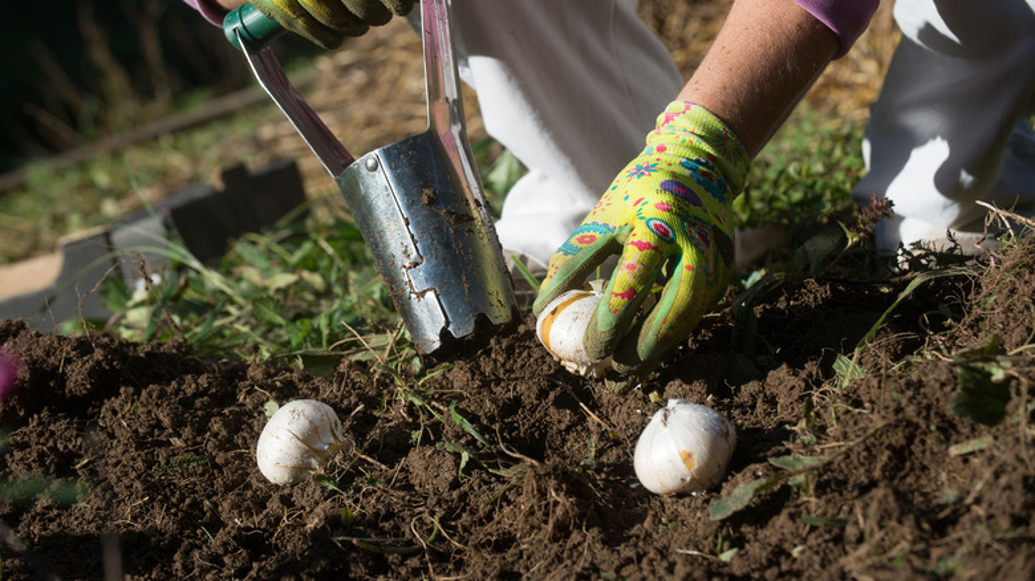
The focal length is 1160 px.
What is the distance between the colorful gardening glove seen at (658, 239) and pixel (410, 165), measured point to point, in centimeters? Reply in plain English. Estimated: 17.8 centimeters.
Which one is less deep in the scene, pixel (979, 138) or the colorful gardening glove seen at (658, 239)? Reply in plain English. The colorful gardening glove seen at (658, 239) sits closer.
depth from camera for pixel (410, 165)
(Unit: centimeters) Reply in plain English. Pixel (410, 165) sits about 77.3 centimeters away.
I'm checking: pixel (946, 162) further than 44 centimeters from the camera? True or false? true
